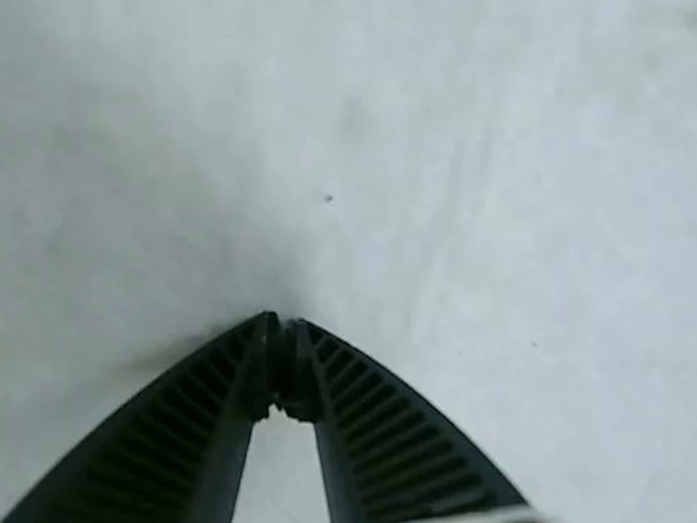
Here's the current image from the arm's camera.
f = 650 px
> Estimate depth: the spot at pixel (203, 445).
9.7 centimeters
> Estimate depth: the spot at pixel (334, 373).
11.5 centimeters
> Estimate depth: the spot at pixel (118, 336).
12.1 centimeters
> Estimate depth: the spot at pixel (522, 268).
14.4 centimeters
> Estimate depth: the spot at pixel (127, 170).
11.7 centimeters
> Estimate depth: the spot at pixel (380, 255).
13.5 centimeters
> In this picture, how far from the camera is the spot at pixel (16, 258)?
11.6 centimeters
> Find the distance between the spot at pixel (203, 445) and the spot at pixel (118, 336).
3.5 centimeters
